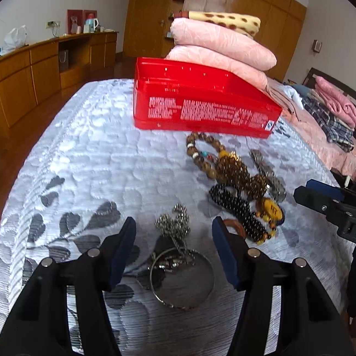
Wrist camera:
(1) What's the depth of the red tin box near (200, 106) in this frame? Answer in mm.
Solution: 208
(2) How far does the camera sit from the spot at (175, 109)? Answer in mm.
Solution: 204
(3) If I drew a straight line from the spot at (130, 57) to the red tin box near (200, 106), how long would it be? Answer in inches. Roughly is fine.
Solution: 155
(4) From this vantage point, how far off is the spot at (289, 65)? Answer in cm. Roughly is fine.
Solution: 228
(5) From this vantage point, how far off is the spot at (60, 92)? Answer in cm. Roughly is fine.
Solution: 126
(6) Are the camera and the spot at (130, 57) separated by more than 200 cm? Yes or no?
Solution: Yes
